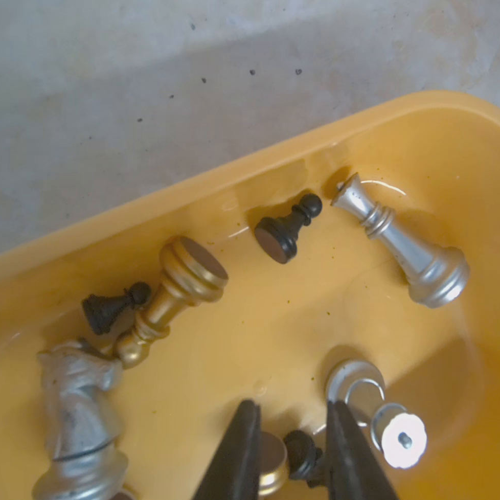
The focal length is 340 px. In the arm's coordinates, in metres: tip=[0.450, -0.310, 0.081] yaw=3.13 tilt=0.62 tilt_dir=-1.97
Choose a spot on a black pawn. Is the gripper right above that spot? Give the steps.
Black pawn: pixel (277, 231)
Going straight down, the gripper lands at: (246, 348)
Offset right in the picture ~ 0.010 m
Offset up in the picture ~ 0.048 m
Picture right, in the arm's axes = (cos(yaw), sin(yaw)) = (cos(3.13), sin(3.13)) = (-1.000, 0.012)
Picture up, in the arm's axes = (-sin(yaw), cos(yaw)) = (-0.012, -1.000)
Move = offset right * picture right + offset up * picture up = 0.010 * (-1.000, 0.012) + 0.048 * (-0.012, -1.000) = (-0.011, -0.048) m
Goal = tip + move = (0.450, -0.310) + (-0.011, -0.048) = (0.439, -0.358) m
Distance to move = sqrt((-0.011)**2 + (-0.048)**2) = 0.049 m
Lined up (within 0.02 m)? 0.049 >= 0.02, so no
